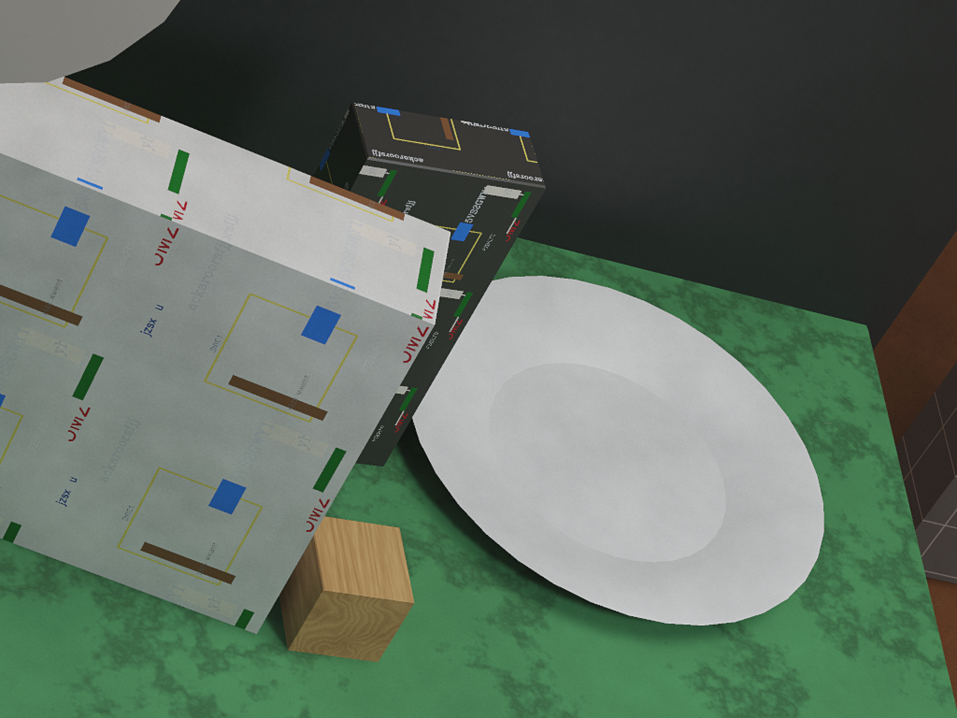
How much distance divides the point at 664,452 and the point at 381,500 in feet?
0.533

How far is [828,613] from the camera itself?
1640 mm

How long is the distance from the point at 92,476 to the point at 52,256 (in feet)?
0.376

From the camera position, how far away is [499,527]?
1.568m

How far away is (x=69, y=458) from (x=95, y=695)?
0.314 ft

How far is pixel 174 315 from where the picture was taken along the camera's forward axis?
1371 mm

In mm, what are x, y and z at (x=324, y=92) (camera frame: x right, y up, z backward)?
(-72, 125, -1658)

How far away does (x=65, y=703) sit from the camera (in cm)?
141.6

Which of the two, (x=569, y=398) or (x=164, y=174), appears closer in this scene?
(x=164, y=174)

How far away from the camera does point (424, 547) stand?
156.1 centimetres

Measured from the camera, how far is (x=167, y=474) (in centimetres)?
142.7

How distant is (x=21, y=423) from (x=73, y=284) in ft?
0.261

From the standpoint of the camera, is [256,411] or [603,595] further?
[603,595]

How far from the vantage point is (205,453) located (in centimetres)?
141.8

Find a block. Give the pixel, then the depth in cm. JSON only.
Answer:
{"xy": [348, 591], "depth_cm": 146.4}

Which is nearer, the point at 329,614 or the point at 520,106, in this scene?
the point at 329,614

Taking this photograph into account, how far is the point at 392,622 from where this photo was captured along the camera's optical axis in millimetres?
1482

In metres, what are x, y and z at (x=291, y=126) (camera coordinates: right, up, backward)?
(-0.089, 0.110, -1.672)
